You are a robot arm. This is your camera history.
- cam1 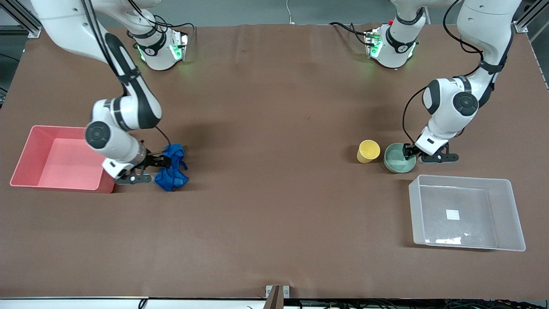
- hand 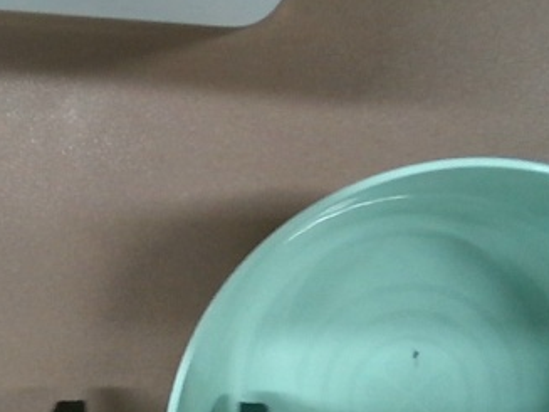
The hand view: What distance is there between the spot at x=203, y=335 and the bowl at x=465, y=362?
8 cm

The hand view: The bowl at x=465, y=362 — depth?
17 cm

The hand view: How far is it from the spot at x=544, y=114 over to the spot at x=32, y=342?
14 cm

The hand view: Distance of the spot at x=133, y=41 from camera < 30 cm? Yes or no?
yes

